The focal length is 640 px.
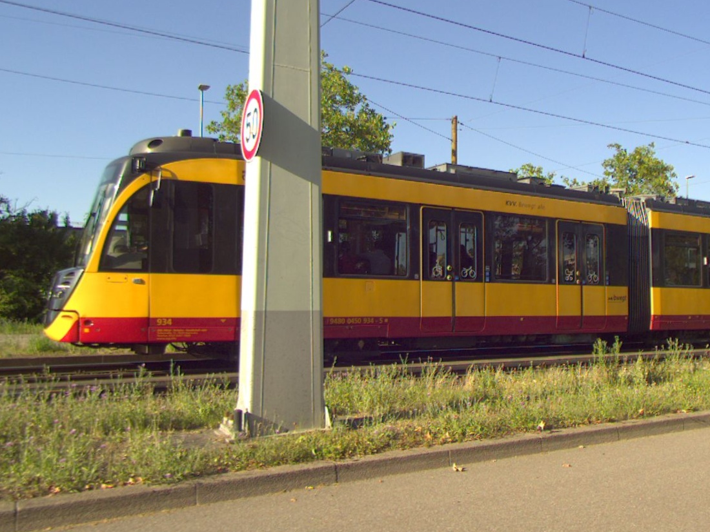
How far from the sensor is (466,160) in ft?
43.1

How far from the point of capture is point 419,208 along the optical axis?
505 inches

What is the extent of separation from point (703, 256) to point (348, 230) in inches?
565

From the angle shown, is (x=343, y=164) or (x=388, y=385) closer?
(x=388, y=385)

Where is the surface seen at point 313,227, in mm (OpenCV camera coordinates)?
(-358, -320, 5590)

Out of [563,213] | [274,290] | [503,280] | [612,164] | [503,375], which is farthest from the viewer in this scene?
[612,164]

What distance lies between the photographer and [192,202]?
10176 mm

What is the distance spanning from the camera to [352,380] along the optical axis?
6836 mm

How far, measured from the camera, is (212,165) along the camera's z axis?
34.0 ft

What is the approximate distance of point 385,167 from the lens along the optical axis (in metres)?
11.9

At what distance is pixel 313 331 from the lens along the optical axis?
553 centimetres

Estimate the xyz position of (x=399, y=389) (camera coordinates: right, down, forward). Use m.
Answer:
(0.48, 1.28, 6.79)

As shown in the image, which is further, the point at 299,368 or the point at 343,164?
the point at 343,164

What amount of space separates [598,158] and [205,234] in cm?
3925

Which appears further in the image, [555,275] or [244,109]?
[555,275]

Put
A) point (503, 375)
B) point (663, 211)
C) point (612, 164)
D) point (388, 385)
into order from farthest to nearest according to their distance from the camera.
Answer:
point (612, 164), point (663, 211), point (503, 375), point (388, 385)

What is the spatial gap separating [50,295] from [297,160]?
32.0 metres

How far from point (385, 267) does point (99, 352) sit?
5.21 metres

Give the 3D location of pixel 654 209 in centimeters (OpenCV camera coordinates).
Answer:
(752, -136, 1554)

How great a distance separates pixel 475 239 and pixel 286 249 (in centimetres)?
797

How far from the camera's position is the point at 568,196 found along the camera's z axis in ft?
45.5

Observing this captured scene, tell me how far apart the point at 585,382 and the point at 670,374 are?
1.71 meters

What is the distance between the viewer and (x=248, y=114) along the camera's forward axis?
5.33 meters
